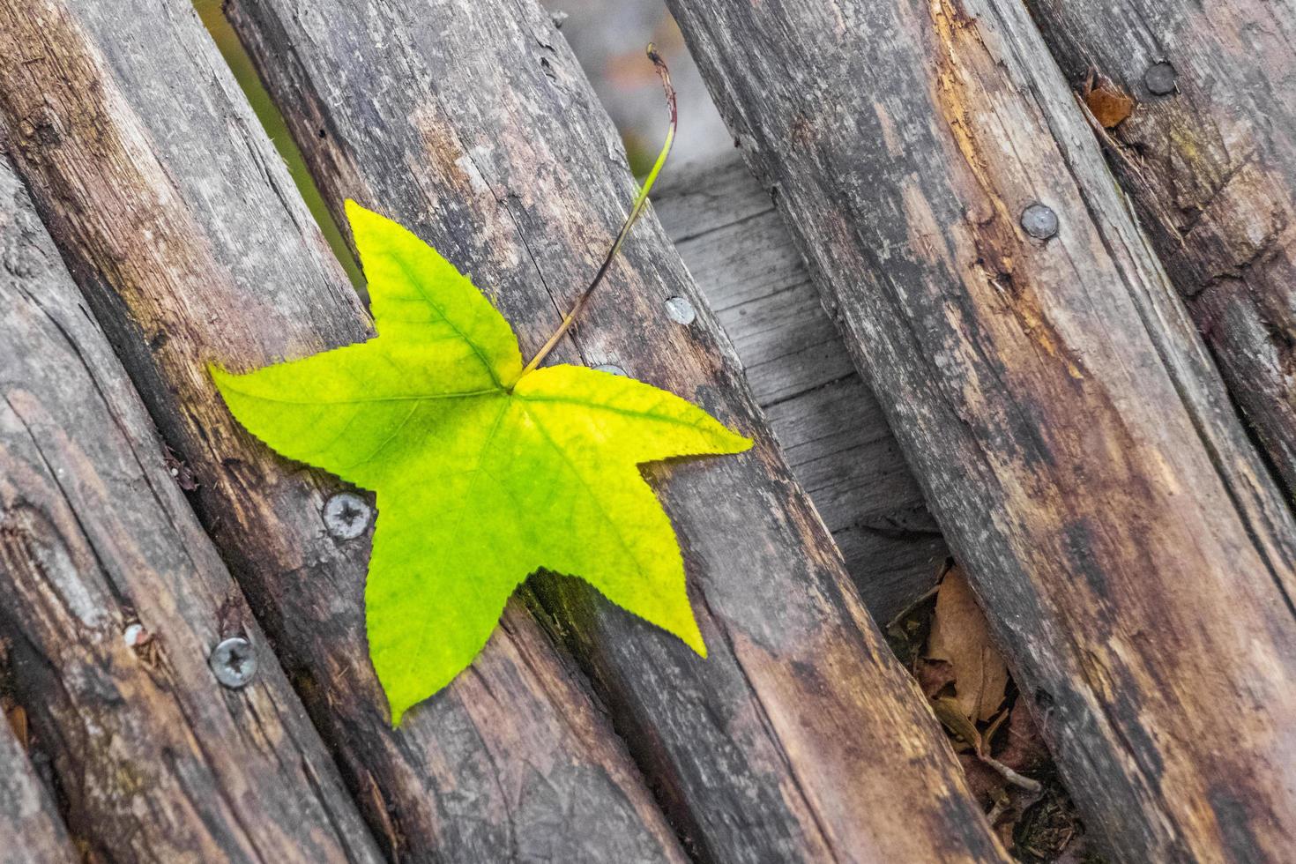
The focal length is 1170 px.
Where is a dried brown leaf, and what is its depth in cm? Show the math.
Pixel: (967, 649)
Edge pixels: (945, 576), (987, 719)
Apparent size = √((987 - 945)² + (719 - 576)²) = 149 px
Real size ≈ 3.5 cm
Depth = focal length · real size / apparent size = 1170 · 3.5 / 149 = 27.5 cm
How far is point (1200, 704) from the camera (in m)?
0.227
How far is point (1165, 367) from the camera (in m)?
0.240
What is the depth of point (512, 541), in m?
0.215
